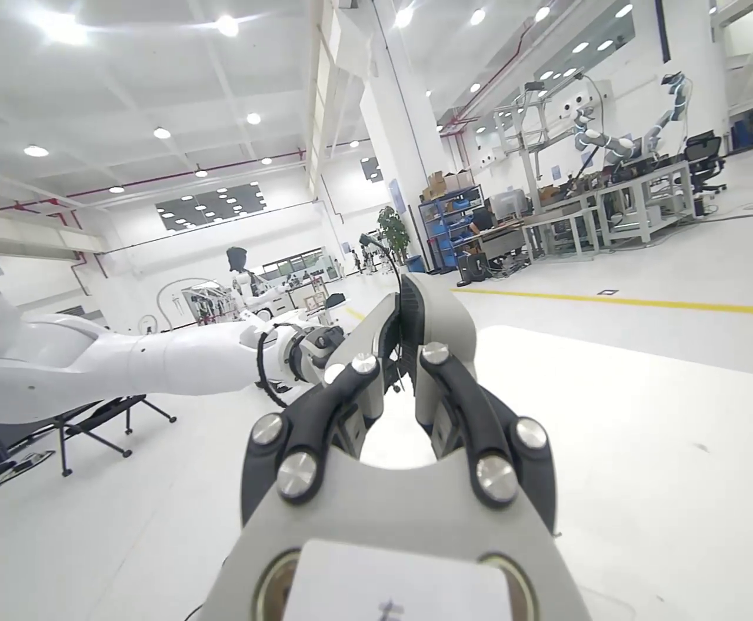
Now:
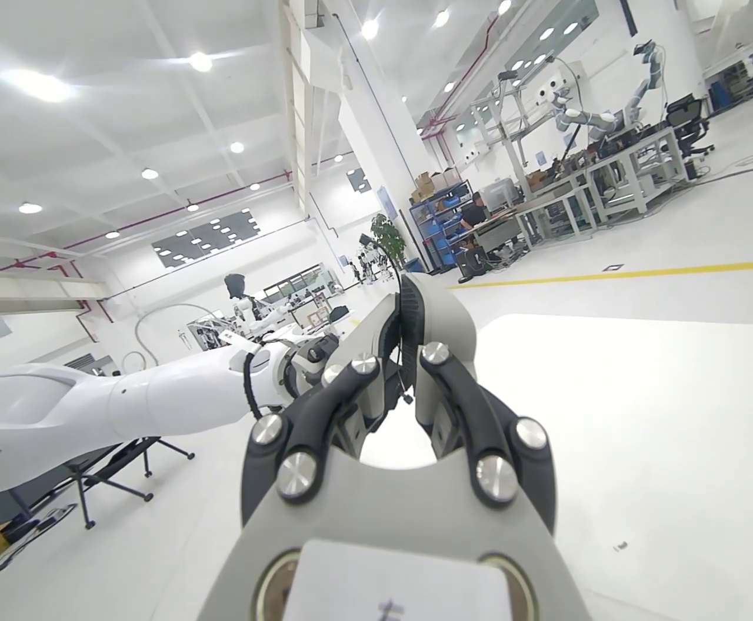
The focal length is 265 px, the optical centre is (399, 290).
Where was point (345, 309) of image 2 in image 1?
[341, 297]
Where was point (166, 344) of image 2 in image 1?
[158, 306]
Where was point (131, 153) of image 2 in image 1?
[146, 109]
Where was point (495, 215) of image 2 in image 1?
[502, 224]
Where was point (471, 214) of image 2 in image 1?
[480, 219]
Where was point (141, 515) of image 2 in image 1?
[119, 469]
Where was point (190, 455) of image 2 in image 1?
[172, 418]
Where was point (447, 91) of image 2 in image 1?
[472, 91]
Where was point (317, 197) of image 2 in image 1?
[328, 180]
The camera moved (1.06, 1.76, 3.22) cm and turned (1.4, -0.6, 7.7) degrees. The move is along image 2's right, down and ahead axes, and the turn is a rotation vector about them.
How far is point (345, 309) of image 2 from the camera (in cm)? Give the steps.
In image 1: (341, 297)
Lens distortion: small
With the camera's turn undone = (341, 297) rotated by (-1.4, 0.6, -7.7) degrees = (346, 311)
Disparity in y = 311 - 309 = 2 px, too small to triangulate
Estimated depth: about 273.4 cm
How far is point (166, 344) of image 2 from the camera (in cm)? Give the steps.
In image 1: (158, 306)
Lens distortion: small
With the camera's turn undone = (158, 306) rotated by (-1.4, 0.6, -7.7) degrees = (167, 344)
Disparity in x = 167 - 166 = 1 px, too small to triangulate
Estimated depth: about 593.0 cm
